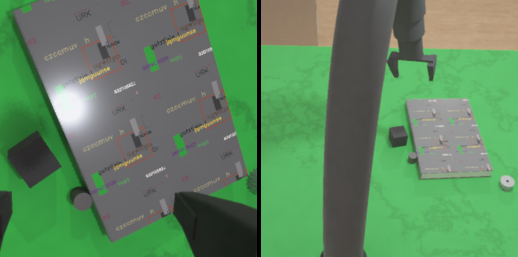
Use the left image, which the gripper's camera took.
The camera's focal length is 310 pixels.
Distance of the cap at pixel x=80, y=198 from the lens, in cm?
Close to 30.1 cm.
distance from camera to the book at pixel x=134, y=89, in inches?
Somewhere near 12.0 in.
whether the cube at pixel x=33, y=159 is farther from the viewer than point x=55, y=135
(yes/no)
no
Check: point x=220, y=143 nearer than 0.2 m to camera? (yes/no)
no
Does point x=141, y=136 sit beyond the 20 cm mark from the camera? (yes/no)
yes
